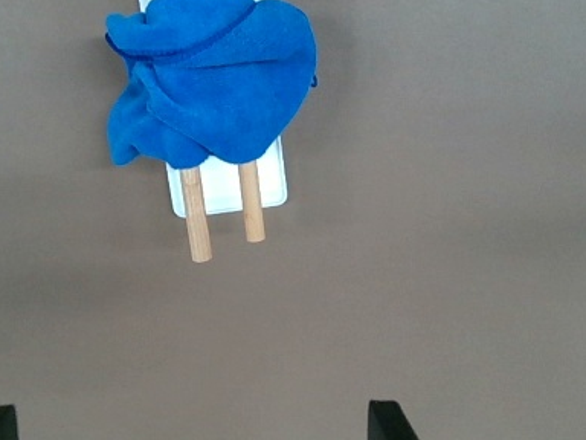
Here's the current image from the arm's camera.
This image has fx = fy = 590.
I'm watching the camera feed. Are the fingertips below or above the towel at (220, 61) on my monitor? below
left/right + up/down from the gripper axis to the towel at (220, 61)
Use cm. 0.1 cm to the right, then 12.6 cm up
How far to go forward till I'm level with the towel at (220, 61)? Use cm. roughly 23.6 cm
